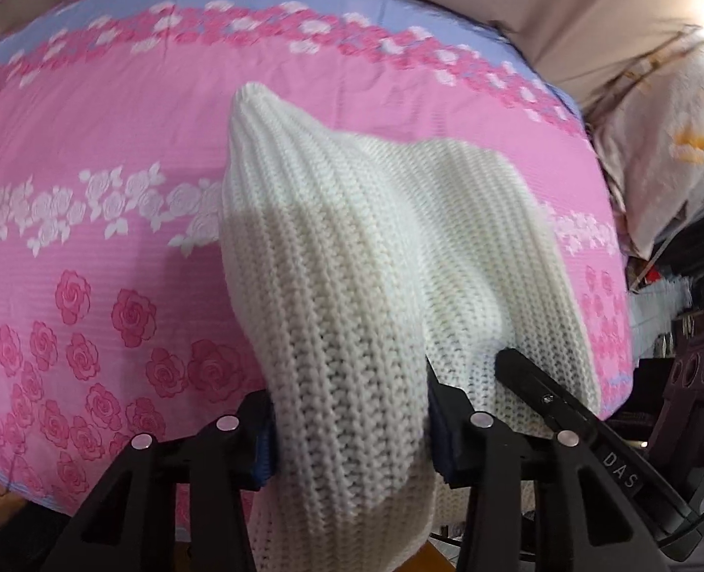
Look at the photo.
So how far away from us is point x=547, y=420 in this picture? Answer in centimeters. 11.0 centimeters
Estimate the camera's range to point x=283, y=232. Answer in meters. 0.097 meters
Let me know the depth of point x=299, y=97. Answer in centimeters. 24.1 centimeters
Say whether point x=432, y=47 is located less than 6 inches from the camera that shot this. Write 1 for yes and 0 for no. 0
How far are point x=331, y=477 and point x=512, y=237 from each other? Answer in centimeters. 15.9 centimeters
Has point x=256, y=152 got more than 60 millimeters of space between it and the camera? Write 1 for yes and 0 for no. 1
